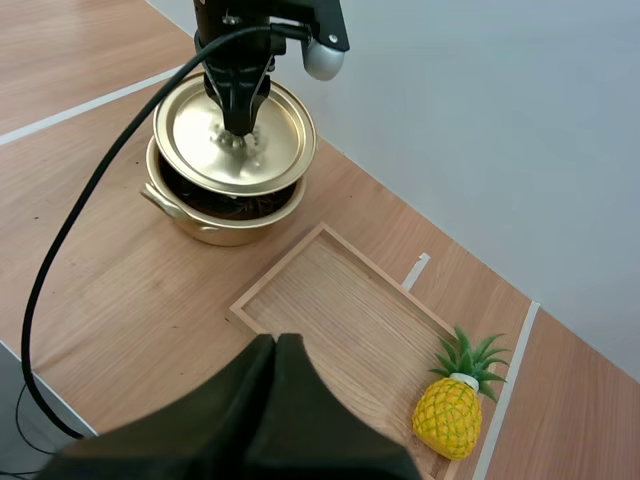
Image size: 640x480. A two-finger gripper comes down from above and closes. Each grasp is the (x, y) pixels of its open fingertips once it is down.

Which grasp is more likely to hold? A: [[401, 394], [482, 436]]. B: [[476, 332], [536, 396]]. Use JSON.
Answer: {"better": "A", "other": "off_balance"}

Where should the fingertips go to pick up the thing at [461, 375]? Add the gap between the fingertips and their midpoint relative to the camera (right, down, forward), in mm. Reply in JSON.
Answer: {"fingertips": [[424, 370], [494, 418]], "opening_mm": 84, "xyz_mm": [138, 152, 388]}

